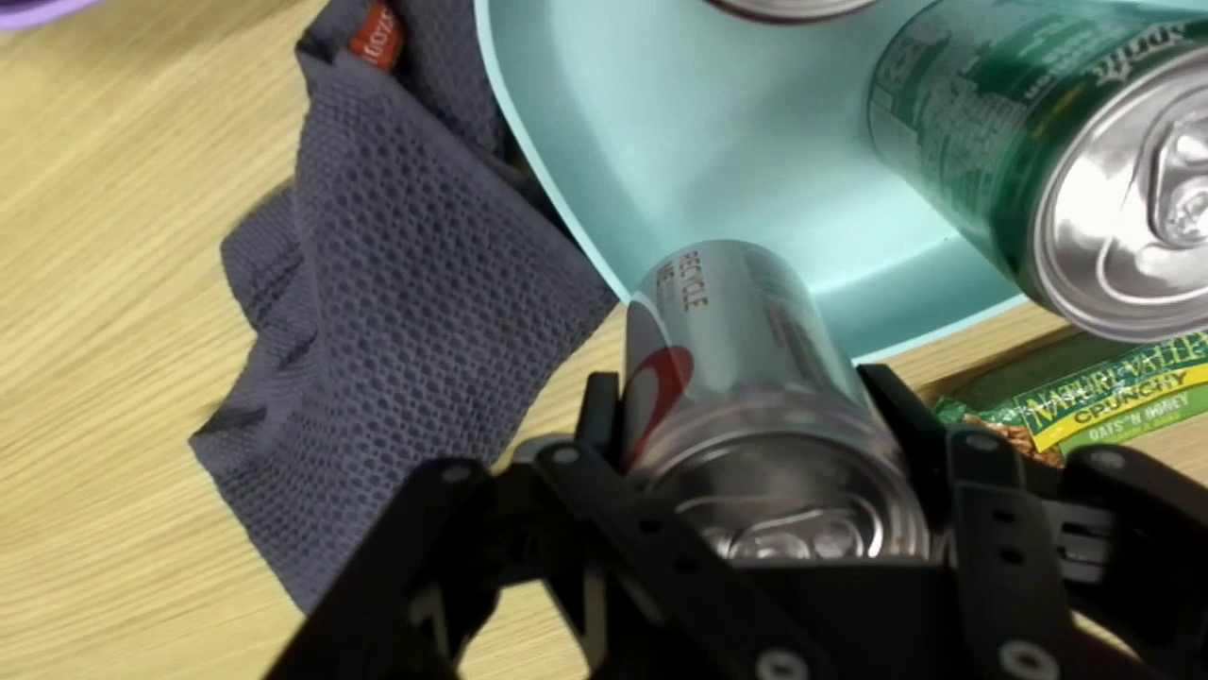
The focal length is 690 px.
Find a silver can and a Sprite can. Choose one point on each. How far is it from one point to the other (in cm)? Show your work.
Silver can: at (761, 445), depth ≈ 11.9 cm
Sprite can: at (1038, 95), depth ≈ 12.5 cm
Offset in the image plane ≈ 8.1 cm
Depth offset = 12.5 - 11.9 = 0.6 cm
Distance = √(offset in the image plane² + depth offset²) = √(8.1² + 0.6²) = 8.1 cm
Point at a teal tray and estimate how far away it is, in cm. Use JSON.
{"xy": [685, 110], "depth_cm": 21.9}
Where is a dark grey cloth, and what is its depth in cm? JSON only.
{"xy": [421, 296], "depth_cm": 21.4}
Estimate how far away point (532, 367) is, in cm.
23.3
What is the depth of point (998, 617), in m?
0.075
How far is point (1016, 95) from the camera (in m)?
0.130
